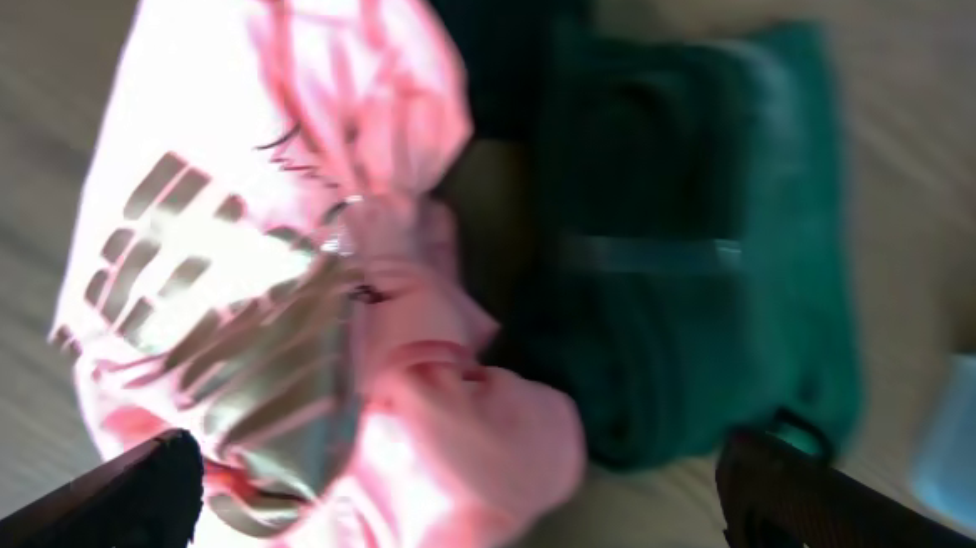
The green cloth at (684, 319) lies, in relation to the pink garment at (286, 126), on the right side of it in the image.
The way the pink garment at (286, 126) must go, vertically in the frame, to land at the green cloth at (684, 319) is down.
